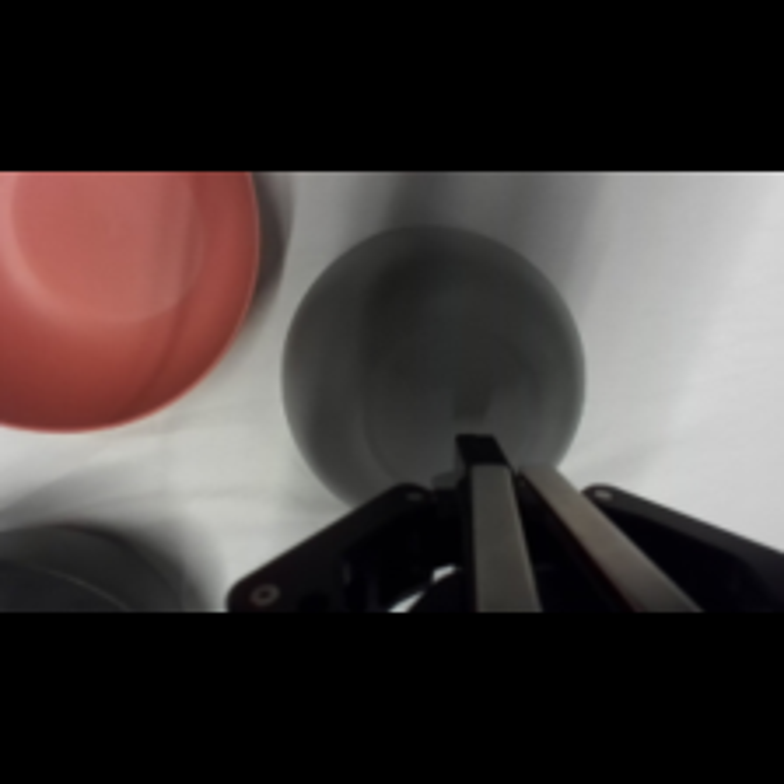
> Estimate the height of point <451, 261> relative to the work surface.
Its height is 45 mm.
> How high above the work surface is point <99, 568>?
It's 42 mm up.
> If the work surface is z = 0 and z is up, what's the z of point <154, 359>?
Its height is 16 mm.
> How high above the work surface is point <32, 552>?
Its height is 44 mm.
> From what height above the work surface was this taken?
The camera is at 243 mm.
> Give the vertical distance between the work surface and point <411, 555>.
Its height is 148 mm.
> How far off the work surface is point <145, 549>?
It's 0 mm up.
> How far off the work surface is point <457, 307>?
Its height is 57 mm.
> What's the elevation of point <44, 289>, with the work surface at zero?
Its height is 0 mm.
